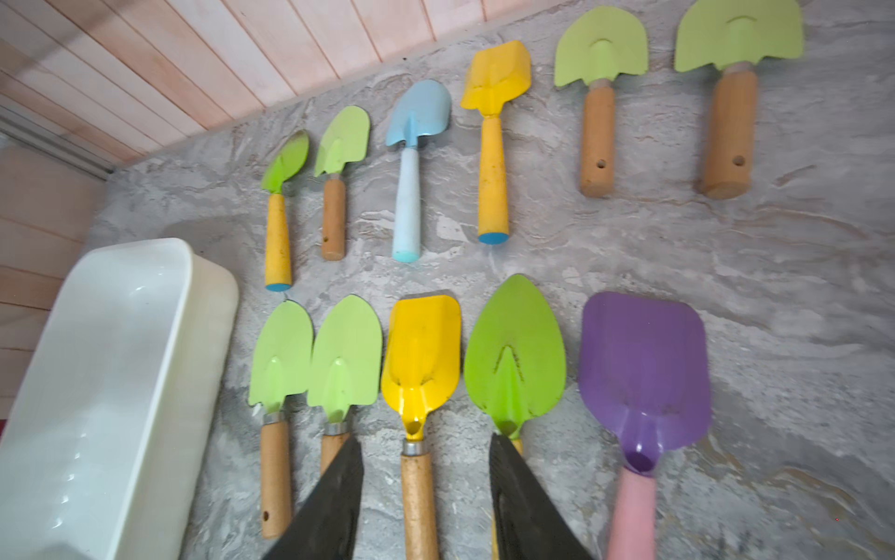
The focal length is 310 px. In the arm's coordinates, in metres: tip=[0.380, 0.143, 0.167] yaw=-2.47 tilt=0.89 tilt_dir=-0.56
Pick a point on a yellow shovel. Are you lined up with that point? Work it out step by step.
Yellow shovel: at (421, 349)
Spot straight below the gripper: (505, 428)
Gap right in the image ≈ -0.064 m
Gap up in the image ≈ 0.051 m
Image right, in the arm's axes = (cos(yaw), sin(yaw)) = (cos(-2.47), sin(-2.47)) = (-0.783, -0.622)
Image up, in the arm's axes = (-sin(yaw), cos(yaw)) = (0.622, -0.783)
Move = gap right * image right + gap up * image up = -0.064 * (-0.783, -0.622) + 0.051 * (0.622, -0.783) = (0.082, 0.000) m
New position = tip + move = (0.380, 0.143) + (0.082, 0.000) = (0.462, 0.143) m
Distance to move = sqrt(0.082^2 + 0.000^2) = 0.082 m
Lined up (within 0.02 m)? 0.082 >= 0.02, so no
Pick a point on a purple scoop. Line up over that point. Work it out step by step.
Purple scoop: at (645, 367)
Spot straight below the gripper: (505, 428)
Gap right in the image ≈ 0.086 m
Gap up in the image ≈ 0.035 m
Image right, in the arm's axes = (cos(yaw), sin(yaw)) = (cos(-2.47), sin(-2.47)) = (-0.783, -0.622)
Image up, in the arm's axes = (-sin(yaw), cos(yaw)) = (0.622, -0.783)
Move = gap right * image right + gap up * image up = 0.086 * (-0.783, -0.622) + 0.035 * (0.622, -0.783) = (-0.046, -0.081) m
New position = tip + move = (0.380, 0.143) + (-0.046, -0.081) = (0.334, 0.062) m
Distance to move = sqrt((-0.046)^2 + (-0.081)^2) = 0.093 m
Lined up already (within 0.02 m)? 0.093 >= 0.02, so no
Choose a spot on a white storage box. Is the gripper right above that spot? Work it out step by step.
White storage box: at (208, 316)
Spot straight below the gripper: (505, 428)
Gap right in the image ≈ -0.279 m
Gap up in the image ≈ 0.086 m
Image right, in the arm's axes = (cos(yaw), sin(yaw)) = (cos(-2.47), sin(-2.47)) = (-0.783, -0.622)
Image up, in the arm's axes = (-sin(yaw), cos(yaw)) = (0.622, -0.783)
Move = gap right * image right + gap up * image up = -0.279 * (-0.783, -0.622) + 0.086 * (0.622, -0.783) = (0.272, 0.106) m
New position = tip + move = (0.380, 0.143) + (0.272, 0.106) = (0.652, 0.249) m
Distance to move = sqrt(0.272^2 + 0.106^2) = 0.292 m
Lined up (within 0.02 m)? 0.292 >= 0.02, so no
